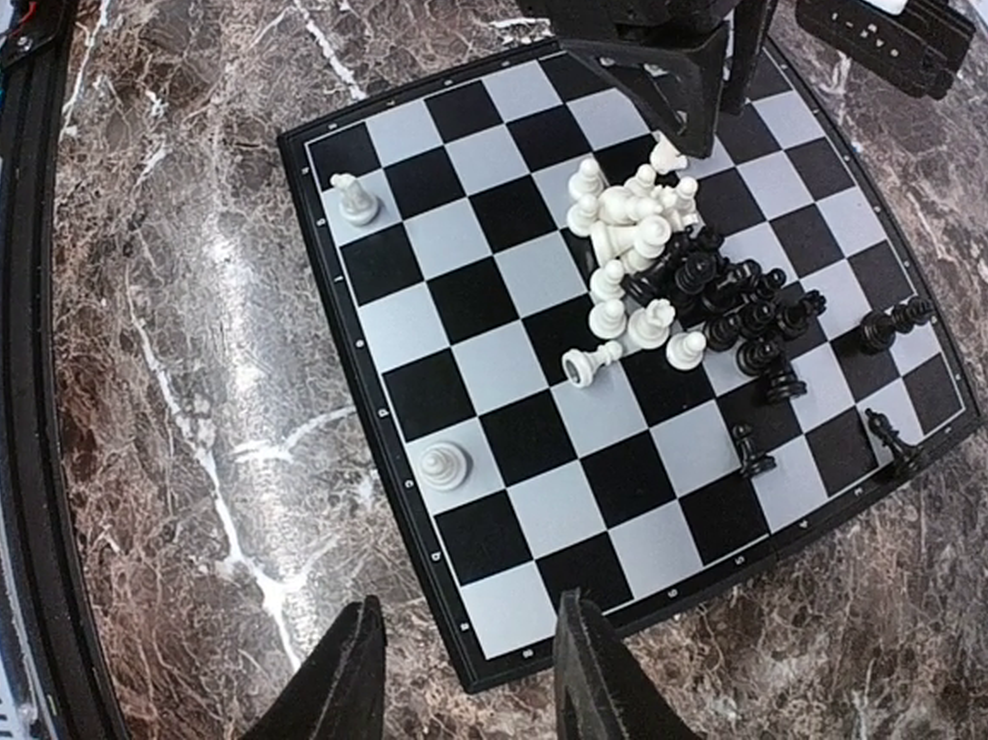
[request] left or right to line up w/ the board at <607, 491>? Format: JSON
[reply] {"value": "right"}
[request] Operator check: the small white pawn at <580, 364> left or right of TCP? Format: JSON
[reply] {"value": "right"}
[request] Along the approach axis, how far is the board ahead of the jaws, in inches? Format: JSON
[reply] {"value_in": 4.5}
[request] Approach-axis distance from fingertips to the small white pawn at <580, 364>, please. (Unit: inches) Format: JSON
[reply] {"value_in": 5.3}
